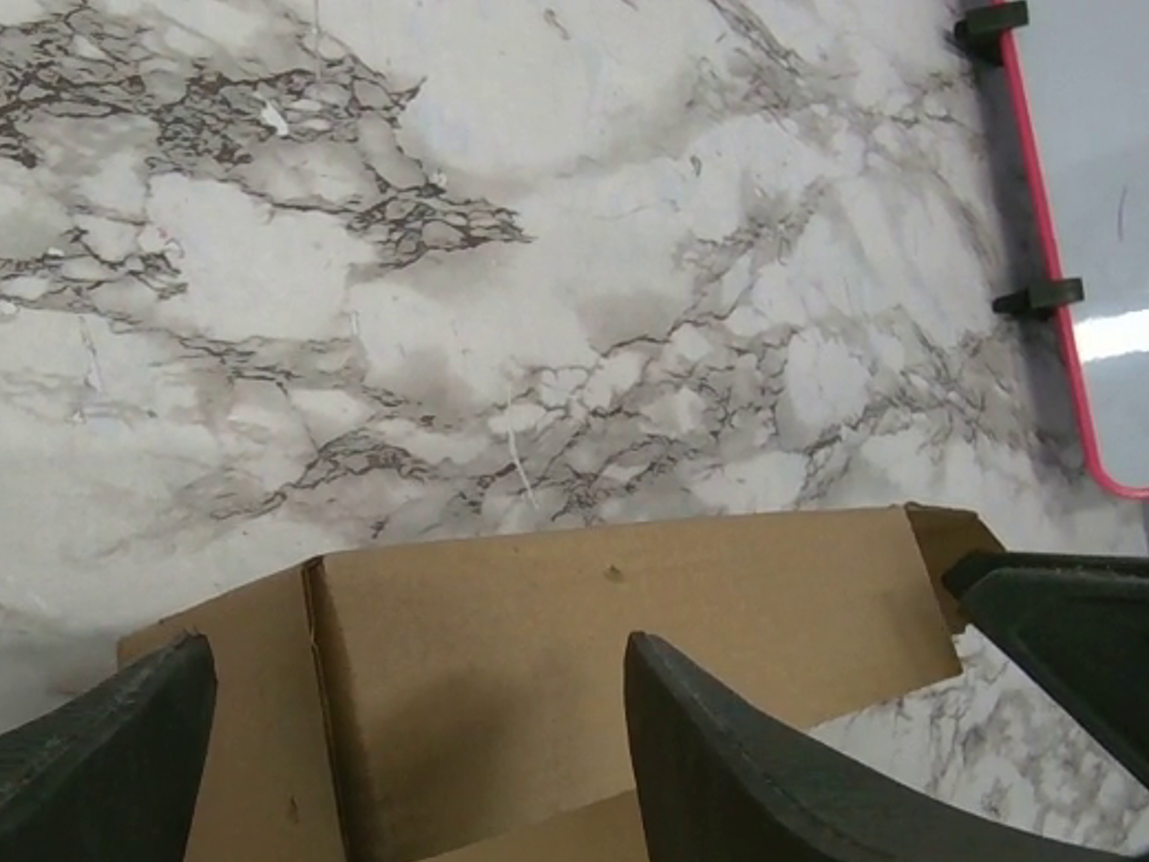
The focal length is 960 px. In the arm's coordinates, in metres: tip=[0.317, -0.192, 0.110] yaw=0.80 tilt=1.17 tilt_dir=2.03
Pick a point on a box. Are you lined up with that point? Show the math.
Box: at (416, 763)
Spot straight below the gripper: (404, 654)
Gap right in the picture: about 0.000 m
Gap up in the picture: about -0.017 m
Picture right, in the arm's axes = (cos(yaw), sin(yaw)) = (cos(0.80), sin(0.80)) = (0.697, 0.717)
Picture up, in the arm's axes = (-sin(yaw), cos(yaw)) = (-0.717, 0.697)
Move = gap right * picture right + gap up * picture up = 0.000 * (0.697, 0.717) + (-0.017) * (-0.717, 0.697) = (0.012, -0.012) m
Goal = tip + move = (0.317, -0.192) + (0.012, -0.012) = (0.329, -0.204) m
Distance to move = sqrt(0.012^2 + (-0.012)^2) = 0.017 m
Lined up (within 0.02 m)? 0.017 < 0.02, so yes
